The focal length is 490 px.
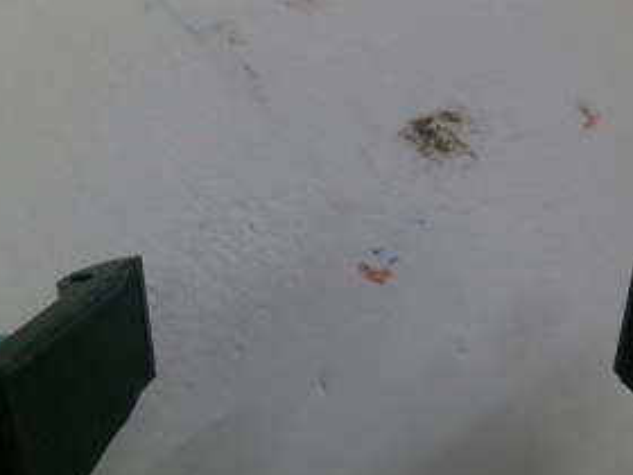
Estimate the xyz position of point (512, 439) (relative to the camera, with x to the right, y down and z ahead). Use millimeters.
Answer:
(45, 46, 109)

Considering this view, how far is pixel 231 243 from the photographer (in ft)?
0.420

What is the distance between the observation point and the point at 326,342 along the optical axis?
0.385ft

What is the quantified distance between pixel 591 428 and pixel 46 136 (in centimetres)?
16.1

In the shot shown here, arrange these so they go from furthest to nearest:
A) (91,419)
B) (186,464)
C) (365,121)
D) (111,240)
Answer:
(365,121) → (111,240) → (186,464) → (91,419)

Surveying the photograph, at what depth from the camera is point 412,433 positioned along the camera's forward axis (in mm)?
108

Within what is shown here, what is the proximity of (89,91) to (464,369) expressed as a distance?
0.435 feet

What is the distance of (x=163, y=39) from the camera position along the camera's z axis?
0.535ft

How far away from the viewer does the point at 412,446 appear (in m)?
0.107

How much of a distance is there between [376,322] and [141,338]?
2.25 inches

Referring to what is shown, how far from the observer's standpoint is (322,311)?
121mm

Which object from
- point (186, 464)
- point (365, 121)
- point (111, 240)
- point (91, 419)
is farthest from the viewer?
point (365, 121)

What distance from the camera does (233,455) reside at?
0.103 meters

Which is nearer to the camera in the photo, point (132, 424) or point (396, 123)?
point (132, 424)

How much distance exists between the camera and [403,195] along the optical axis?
140 mm

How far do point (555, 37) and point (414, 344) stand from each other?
5.44 inches

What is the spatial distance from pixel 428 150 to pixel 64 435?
12.1cm

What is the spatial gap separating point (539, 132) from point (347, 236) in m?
0.077

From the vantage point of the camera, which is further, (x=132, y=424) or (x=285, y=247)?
(x=285, y=247)

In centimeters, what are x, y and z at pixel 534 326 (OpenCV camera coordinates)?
(5.6, 2.3, 12.4)

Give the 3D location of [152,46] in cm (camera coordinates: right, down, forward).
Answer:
(-5.3, -6.2, 16.1)

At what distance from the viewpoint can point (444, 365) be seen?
4.60 inches

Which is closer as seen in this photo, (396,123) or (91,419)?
(91,419)
